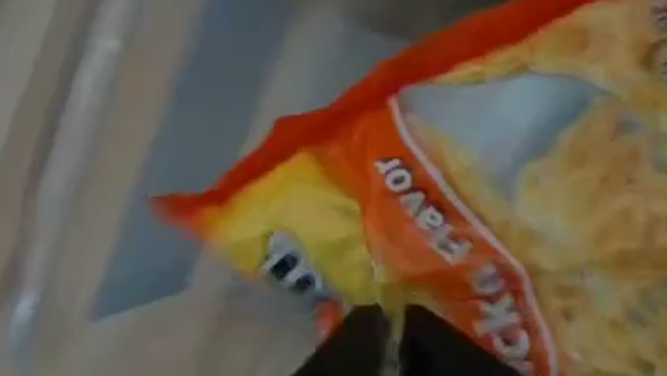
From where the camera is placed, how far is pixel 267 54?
22.6cm

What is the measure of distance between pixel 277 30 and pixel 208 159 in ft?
0.187

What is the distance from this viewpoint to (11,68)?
0.238 m

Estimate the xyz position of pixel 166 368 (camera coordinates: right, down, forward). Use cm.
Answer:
(-6.8, 7.3, 22.4)

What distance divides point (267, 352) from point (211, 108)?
0.326 ft

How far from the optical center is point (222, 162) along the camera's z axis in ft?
0.740

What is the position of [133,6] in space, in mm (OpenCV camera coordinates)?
(-80, -72, 233)

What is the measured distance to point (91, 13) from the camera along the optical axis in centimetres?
23.5

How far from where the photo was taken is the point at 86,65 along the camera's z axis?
0.768ft

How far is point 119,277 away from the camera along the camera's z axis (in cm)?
22.5

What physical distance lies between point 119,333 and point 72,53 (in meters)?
0.115

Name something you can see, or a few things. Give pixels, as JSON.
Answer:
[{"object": "orange noodle packet", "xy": [551, 251]}]

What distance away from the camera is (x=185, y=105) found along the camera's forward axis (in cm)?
22.8

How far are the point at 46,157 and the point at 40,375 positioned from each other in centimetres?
8.9

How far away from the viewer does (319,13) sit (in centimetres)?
22.4
